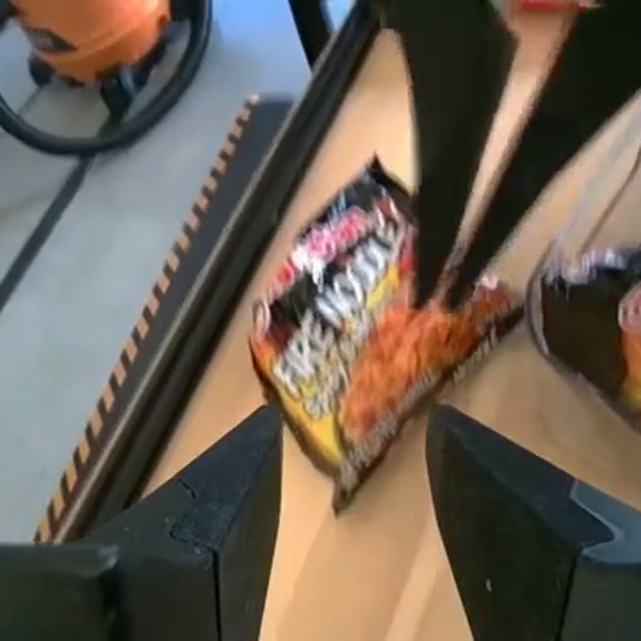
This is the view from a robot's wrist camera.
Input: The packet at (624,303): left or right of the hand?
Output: Right.
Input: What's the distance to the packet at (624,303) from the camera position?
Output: 190 mm.
